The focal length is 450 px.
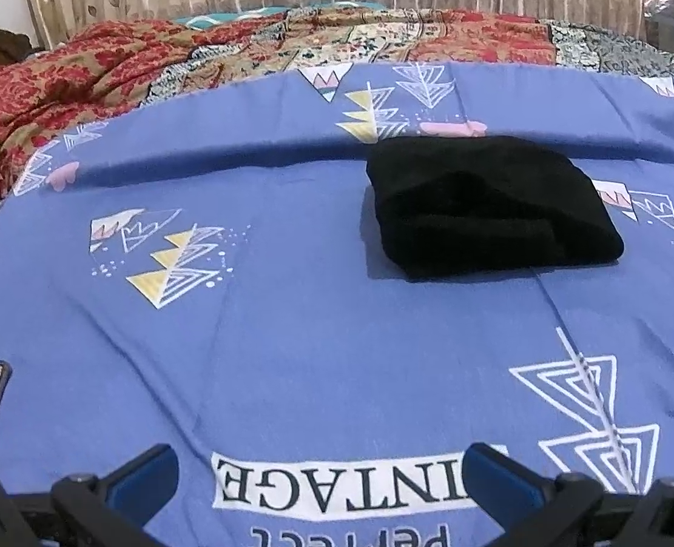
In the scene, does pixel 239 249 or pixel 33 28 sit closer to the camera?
pixel 239 249

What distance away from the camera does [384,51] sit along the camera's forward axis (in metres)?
0.708

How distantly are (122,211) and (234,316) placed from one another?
31.2 centimetres

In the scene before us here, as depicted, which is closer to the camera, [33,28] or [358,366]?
[358,366]

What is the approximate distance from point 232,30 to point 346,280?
1.294m

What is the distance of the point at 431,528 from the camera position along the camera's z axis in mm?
195

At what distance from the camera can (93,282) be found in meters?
0.411

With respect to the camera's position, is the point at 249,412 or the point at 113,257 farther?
the point at 113,257

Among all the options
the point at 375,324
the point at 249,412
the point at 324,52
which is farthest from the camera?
the point at 324,52

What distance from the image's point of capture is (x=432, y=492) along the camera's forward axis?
21.1cm

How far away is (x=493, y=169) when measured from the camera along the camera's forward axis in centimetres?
35.7

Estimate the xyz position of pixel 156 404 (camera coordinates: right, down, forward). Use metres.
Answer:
(-0.120, 0.084, 0.278)

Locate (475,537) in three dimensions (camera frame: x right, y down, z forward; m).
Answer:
(0.070, 0.127, 0.190)

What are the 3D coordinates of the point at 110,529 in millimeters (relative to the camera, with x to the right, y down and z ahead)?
(-42, 45, 66)

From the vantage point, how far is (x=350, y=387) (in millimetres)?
277

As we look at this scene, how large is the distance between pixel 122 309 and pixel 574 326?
14.26 inches

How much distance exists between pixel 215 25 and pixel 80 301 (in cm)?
143.4

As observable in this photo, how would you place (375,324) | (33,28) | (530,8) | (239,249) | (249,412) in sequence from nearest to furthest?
(249,412), (375,324), (239,249), (530,8), (33,28)

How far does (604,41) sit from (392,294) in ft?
2.879

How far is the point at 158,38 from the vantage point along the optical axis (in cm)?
130.0

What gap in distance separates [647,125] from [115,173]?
0.815 metres

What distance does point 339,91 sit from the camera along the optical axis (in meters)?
0.646

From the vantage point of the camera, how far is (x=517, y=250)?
33.9cm
